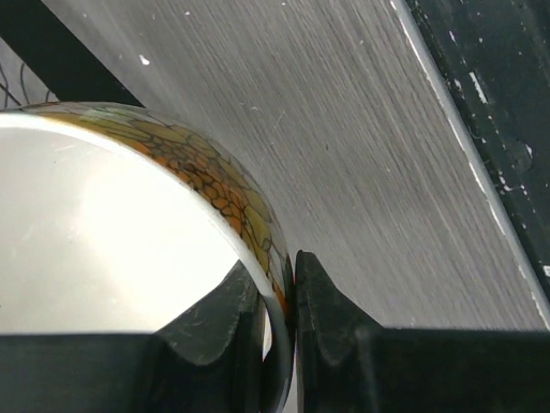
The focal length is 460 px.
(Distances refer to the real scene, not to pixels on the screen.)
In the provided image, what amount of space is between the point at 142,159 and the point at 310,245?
25.4cm

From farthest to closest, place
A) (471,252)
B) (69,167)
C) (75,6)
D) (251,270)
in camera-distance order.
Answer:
(75,6)
(471,252)
(69,167)
(251,270)

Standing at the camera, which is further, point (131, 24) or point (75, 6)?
point (75, 6)

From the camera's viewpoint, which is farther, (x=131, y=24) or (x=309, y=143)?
(x=131, y=24)

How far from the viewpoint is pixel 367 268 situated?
0.33 metres

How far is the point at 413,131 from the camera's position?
0.845 ft

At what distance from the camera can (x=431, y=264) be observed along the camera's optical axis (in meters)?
0.29

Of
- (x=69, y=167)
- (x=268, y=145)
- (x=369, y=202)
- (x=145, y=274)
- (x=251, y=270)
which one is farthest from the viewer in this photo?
(x=268, y=145)

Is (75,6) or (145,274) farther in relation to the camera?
(75,6)

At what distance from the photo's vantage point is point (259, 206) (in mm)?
122

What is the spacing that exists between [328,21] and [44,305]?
0.20 m

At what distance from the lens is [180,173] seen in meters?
0.10

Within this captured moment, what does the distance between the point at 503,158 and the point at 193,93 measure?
0.21m

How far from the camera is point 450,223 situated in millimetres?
271

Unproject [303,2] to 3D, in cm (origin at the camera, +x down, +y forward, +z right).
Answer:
(-11.5, 25.9, 1.6)

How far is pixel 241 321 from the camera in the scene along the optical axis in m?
0.08

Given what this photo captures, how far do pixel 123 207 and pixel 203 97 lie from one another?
0.18m

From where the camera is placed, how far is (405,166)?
0.27 m

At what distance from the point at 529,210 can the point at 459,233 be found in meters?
0.04

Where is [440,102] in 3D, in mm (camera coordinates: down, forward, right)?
(-55, 242, 87)

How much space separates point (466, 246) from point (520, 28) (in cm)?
12.5

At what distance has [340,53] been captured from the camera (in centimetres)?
26.1

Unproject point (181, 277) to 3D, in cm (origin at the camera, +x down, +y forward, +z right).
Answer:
(2.7, 17.8, -3.6)
